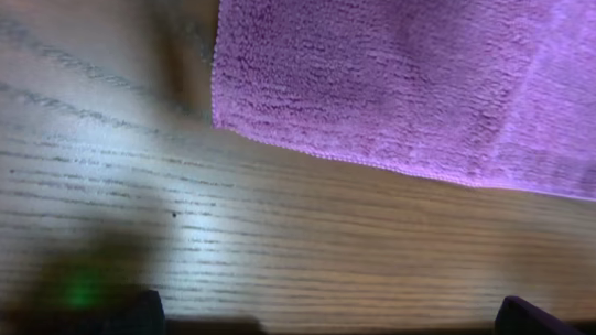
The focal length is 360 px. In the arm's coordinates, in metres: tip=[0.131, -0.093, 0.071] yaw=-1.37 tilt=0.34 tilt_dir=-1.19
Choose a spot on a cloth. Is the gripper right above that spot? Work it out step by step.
Cloth: pixel (496, 86)
Where the gripper would land: (267, 190)
Error right in the image ~ 0.115 m
Error up in the image ~ 0.045 m
Image right, in the arm's axes = (cos(yaw), sin(yaw)) = (cos(-1.37), sin(-1.37)) = (0.199, -0.980)
Image up, in the arm's axes = (-sin(yaw), cos(yaw)) = (0.980, 0.199)
Move = error right * image right + error up * image up = 0.115 * (0.199, -0.980) + 0.045 * (0.980, 0.199) = (0.067, -0.104) m
New position = tip + move = (0.131, -0.093) + (0.067, -0.104) = (0.198, -0.197) m
Length of the move = sqrt(0.067**2 + (-0.104)**2) = 0.124 m
Lined up (within 0.02 m)? 0.124 >= 0.02, so no
